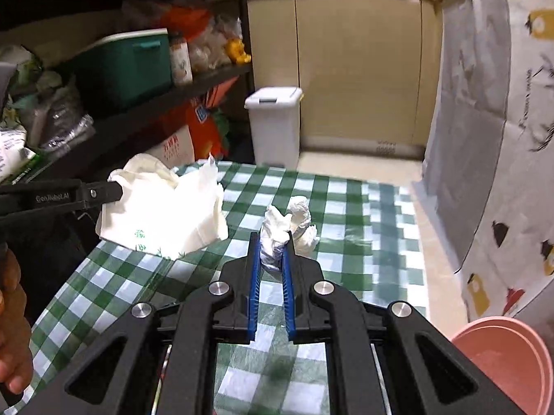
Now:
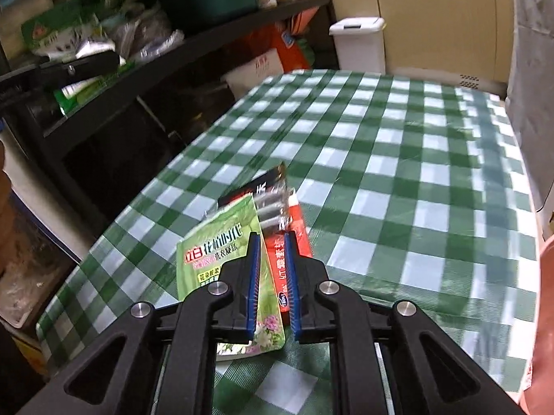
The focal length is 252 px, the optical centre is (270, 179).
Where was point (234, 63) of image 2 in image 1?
[144, 144]
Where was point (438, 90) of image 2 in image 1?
[345, 188]
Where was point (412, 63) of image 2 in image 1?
[328, 132]
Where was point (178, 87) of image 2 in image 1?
[89, 169]
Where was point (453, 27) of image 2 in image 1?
[373, 95]
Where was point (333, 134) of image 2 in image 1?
[228, 253]
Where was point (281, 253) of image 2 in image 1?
hidden
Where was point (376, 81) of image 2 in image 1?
[280, 179]
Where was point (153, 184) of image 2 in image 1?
[66, 289]
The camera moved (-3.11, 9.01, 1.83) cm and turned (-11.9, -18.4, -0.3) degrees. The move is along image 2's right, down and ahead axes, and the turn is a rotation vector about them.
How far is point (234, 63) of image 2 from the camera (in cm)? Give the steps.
In image 1: (144, 144)
Lens distortion: too large to triangulate
Depth ≈ 64.0 cm
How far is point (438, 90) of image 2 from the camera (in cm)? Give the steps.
In image 1: (345, 188)
Lens distortion: too large to triangulate
Depth ≈ 34.9 cm
